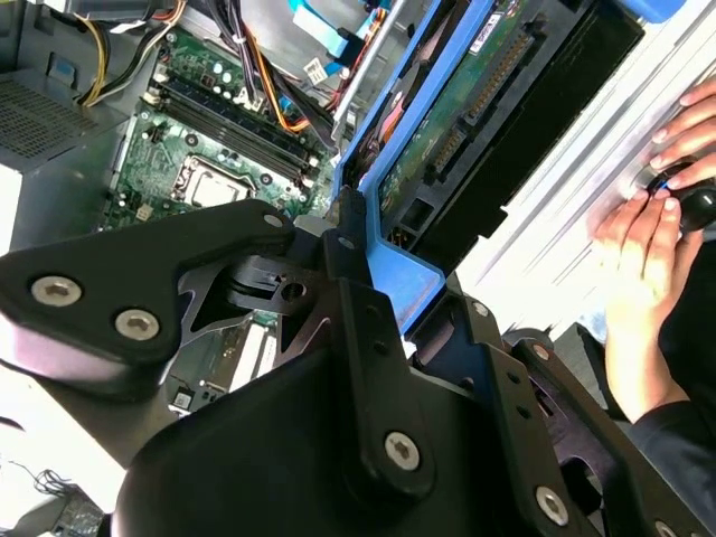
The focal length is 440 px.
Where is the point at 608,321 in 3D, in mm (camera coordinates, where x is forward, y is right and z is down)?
(513, 293, 65)

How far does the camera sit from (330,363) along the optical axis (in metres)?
0.081

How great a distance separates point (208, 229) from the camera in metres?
0.093

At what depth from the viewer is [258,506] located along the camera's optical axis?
55 mm

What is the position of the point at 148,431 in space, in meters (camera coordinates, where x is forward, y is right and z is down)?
(0.064, -0.030, 0.024)

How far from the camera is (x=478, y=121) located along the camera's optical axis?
115mm

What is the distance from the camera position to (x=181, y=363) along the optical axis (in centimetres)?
40.2

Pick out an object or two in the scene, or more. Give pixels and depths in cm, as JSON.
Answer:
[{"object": "green circuit board", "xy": [469, 101], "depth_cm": 11.5}, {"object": "rail", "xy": [416, 285], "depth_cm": 12.8}]

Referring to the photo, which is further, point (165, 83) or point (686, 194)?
point (686, 194)

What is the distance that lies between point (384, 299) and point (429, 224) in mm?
42

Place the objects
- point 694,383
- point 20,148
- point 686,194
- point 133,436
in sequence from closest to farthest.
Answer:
point 133,436 → point 20,148 → point 686,194 → point 694,383

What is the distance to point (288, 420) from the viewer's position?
0.067 meters

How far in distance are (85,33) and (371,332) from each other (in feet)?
1.385

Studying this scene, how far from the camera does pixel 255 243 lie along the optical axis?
0.322ft

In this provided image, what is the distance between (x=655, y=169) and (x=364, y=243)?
416 mm

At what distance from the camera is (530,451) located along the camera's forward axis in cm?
7.6

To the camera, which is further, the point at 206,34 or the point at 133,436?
the point at 206,34

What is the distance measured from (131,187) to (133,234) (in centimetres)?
39.8
